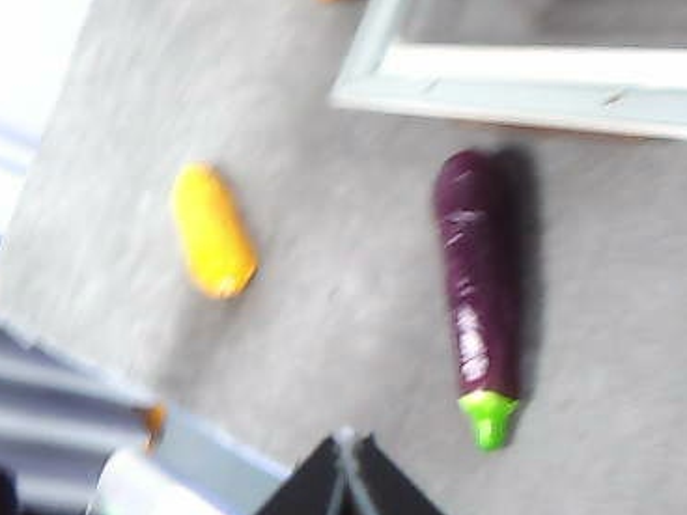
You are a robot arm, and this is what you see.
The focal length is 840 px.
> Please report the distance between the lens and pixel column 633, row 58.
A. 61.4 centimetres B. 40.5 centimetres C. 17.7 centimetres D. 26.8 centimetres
B. 40.5 centimetres
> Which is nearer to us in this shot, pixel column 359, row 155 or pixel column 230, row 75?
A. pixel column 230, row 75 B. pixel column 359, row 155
B. pixel column 359, row 155
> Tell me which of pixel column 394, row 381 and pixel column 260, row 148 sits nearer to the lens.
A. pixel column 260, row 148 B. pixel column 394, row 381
B. pixel column 394, row 381
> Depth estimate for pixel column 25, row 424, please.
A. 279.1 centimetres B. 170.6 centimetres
B. 170.6 centimetres
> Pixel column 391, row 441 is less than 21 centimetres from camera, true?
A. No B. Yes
A. No
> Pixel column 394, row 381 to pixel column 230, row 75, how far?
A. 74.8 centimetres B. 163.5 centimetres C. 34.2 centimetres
C. 34.2 centimetres
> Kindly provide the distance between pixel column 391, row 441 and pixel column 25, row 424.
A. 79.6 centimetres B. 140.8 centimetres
B. 140.8 centimetres
